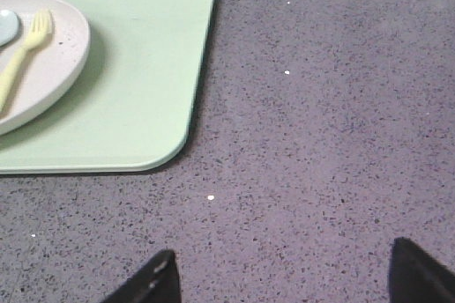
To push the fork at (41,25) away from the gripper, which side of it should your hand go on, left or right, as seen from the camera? right
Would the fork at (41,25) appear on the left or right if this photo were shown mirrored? right
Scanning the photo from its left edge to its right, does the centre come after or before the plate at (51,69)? after
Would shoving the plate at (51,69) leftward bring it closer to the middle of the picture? no
